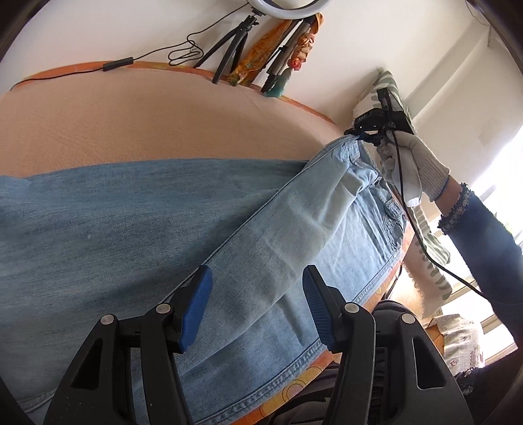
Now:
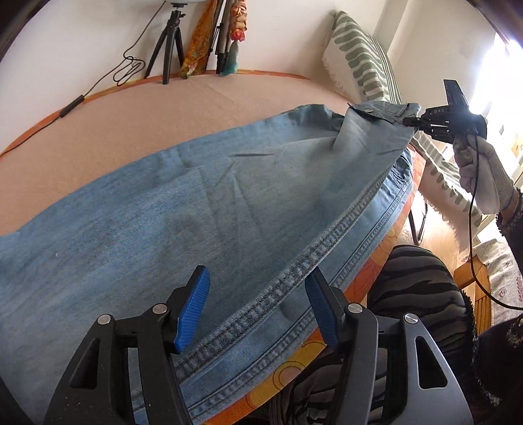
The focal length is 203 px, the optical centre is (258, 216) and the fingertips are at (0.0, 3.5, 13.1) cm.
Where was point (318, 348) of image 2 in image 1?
[316, 372]
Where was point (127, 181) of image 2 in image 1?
[178, 179]
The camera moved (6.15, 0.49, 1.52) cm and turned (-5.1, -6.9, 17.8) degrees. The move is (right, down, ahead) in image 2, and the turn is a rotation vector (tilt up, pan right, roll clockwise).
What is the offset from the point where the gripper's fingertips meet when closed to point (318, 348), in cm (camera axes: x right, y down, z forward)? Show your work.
In image 1: (316, 372)
Lens distortion: too large to triangulate
Estimated depth ~ 11.9 cm
Right of the camera ~ 4.4 cm
Down from the camera ~ 9.5 cm
Offset = (right, down, depth) - fingertips = (4.4, 9.5, 11.9) - (0.0, 3.5, 13.1) = (4.4, 6.0, -1.2) cm
Is that point where the fingertips would close? no
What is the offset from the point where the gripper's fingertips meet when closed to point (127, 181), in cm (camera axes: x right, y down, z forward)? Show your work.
In image 1: (178, 179)
Lens distortion: too large to triangulate
Estimated depth ~ 16.2 cm
Right of the camera ~ -12.5 cm
Down from the camera ~ -3.4 cm
Offset = (right, down, depth) - fingertips = (-12.5, -3.4, 16.2) - (0.0, 3.5, 13.1) = (-12.5, -6.9, 3.1) cm
Is that point where the fingertips would close? no
